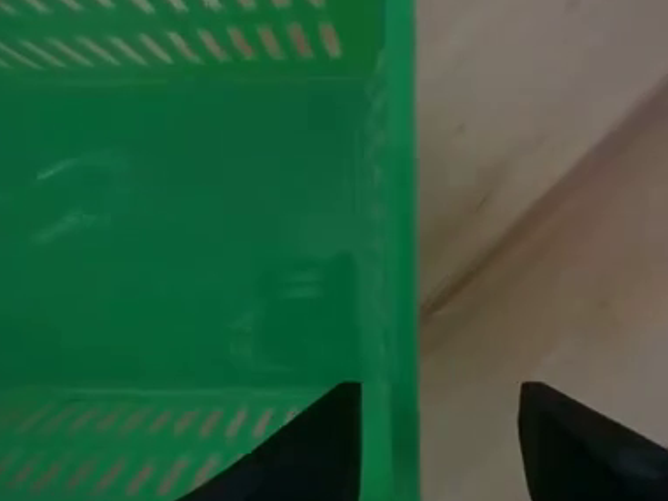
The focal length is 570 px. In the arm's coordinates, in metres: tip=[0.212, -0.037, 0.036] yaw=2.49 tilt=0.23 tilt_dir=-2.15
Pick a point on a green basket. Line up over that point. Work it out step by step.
Green basket: pixel (123, 153)
Going straight down, the gripper lands at: (436, 359)
Gap right in the picture ≈ -0.082 m
Gap up in the picture ≈ 0.056 m
Picture right, in the arm's axes = (cos(yaw), sin(yaw)) = (cos(2.49), sin(2.49)) = (-0.795, 0.606)
Picture up, in the arm's axes = (-sin(yaw), cos(yaw)) = (-0.606, -0.795)
Move = gap right × picture right + gap up × picture up = -0.082 × (-0.795, 0.606) + 0.056 × (-0.606, -0.795) = (0.031, -0.094) m
Target = tip + move = (0.212, -0.037) + (0.031, -0.094) = (0.243, -0.131) m
Distance to move = √(0.031² + (-0.094)²) = 0.099 m
Lined up before moving (within 0.02 m)? 0.099 ≥ 0.02, so no
